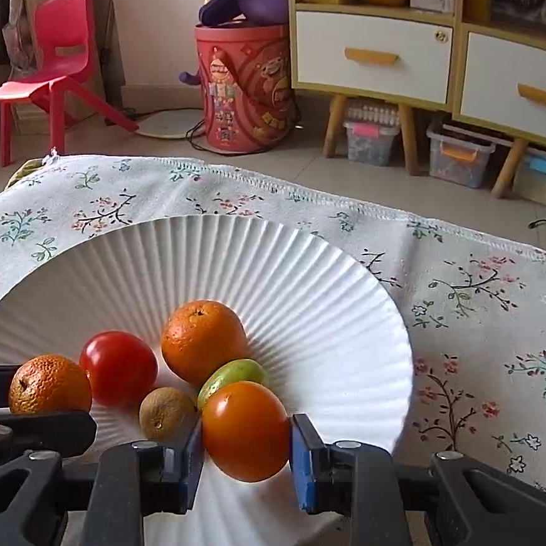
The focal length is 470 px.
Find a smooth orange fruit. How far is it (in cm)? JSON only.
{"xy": [245, 430], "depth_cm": 13.2}
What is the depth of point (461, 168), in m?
1.009
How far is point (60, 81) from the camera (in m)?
1.085
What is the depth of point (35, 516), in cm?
6.6
